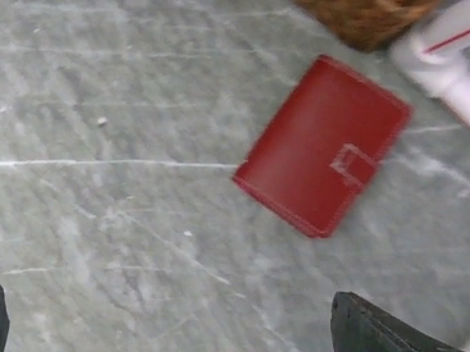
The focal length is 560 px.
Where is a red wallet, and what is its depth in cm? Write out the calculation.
Position in the image: (323, 146)
Edges: (276, 213), (370, 81)
Apparent size = sqrt((370 - 276)^2 + (213 - 81)^2) = 162 px
Real size ≈ 10.7 cm
Depth = focal length * real size / apparent size = 560 * 10.7 / 162 = 37.0 cm
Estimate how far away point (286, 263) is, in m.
0.403
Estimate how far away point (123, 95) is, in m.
0.386
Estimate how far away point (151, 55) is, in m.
0.385
